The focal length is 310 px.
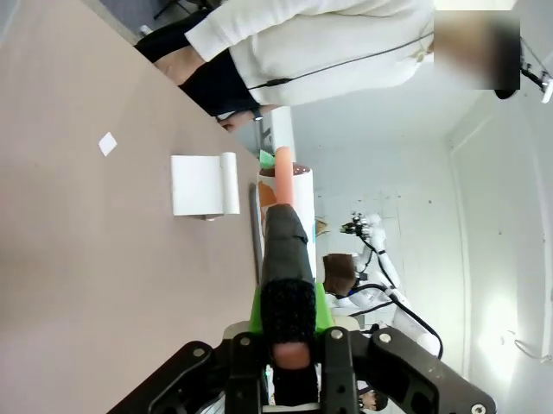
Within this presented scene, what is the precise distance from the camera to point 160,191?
45.7 centimetres

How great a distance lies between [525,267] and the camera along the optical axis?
2142mm

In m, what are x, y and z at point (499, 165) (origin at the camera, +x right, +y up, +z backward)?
(2.111, 0.563, -2.488)

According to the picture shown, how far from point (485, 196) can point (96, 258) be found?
142.06 inches

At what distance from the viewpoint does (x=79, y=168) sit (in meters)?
0.292

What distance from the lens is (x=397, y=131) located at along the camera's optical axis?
3885 millimetres

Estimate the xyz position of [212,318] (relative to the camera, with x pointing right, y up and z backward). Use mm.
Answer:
(-139, -189, -586)

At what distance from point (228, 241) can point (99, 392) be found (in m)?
0.473

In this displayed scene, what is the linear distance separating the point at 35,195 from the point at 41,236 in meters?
0.040

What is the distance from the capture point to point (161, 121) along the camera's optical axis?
468 mm

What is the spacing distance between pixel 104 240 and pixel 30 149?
0.140 metres

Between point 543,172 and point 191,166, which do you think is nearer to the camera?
point 191,166

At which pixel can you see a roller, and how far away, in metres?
[285,234], 0.143 metres

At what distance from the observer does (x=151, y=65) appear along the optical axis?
0.439 metres

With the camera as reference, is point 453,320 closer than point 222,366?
No

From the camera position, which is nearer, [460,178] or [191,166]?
[191,166]

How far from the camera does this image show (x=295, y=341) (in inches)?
4.24

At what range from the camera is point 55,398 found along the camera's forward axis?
20.9cm
